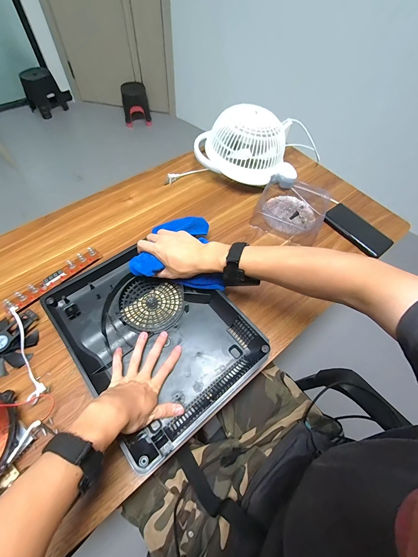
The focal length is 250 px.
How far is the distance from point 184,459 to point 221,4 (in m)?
1.82

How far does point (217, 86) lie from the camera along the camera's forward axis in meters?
1.57

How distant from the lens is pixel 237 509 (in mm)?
464

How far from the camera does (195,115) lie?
197.5 cm

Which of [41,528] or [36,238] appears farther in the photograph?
[36,238]

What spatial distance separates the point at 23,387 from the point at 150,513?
0.35 m

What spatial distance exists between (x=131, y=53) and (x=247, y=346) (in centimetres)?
260.7

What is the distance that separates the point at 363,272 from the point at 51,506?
1.336 ft

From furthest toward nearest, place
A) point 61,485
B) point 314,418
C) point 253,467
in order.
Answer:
point 314,418
point 253,467
point 61,485

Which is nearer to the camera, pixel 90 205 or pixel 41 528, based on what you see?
pixel 41 528

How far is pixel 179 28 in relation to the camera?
1615mm

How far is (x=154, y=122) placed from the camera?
240.1 cm

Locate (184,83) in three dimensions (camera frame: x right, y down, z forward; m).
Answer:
(-0.184, -1.458, 1.905)

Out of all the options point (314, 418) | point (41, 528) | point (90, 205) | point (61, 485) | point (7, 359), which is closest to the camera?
point (41, 528)

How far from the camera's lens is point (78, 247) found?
590 millimetres

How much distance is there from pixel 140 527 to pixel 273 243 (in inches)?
25.73

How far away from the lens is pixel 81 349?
1.456 feet

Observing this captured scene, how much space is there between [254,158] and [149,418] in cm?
61.8

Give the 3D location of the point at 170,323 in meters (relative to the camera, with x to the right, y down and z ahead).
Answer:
(-0.073, 0.087, 0.486)

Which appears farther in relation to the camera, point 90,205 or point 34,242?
point 90,205

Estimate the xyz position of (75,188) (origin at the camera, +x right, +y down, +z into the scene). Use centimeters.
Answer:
(-108.8, -73.7, 208.1)

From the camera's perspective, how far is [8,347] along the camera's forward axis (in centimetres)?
45.5

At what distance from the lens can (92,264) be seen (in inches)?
22.26
